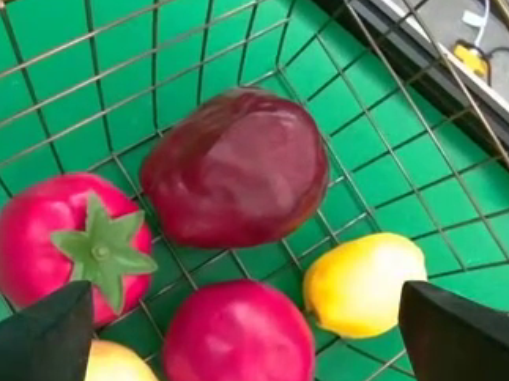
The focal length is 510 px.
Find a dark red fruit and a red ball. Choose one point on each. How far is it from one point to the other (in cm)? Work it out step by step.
Dark red fruit: pixel (235, 167), depth ~ 22.1 cm
Red ball: pixel (238, 353), depth ~ 21.9 cm
Gap across the image ~ 8.0 cm
Depth gap = 22.1 - 21.9 = 0.2 cm
Distance = sqrt(gap across the image**2 + depth gap**2) = sqrt(8.0**2 + 0.2**2) = 8.0 cm
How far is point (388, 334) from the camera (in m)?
0.298
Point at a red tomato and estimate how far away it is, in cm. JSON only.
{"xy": [73, 249], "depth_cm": 20.2}
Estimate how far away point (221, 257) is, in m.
0.285
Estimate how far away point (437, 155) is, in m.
0.329
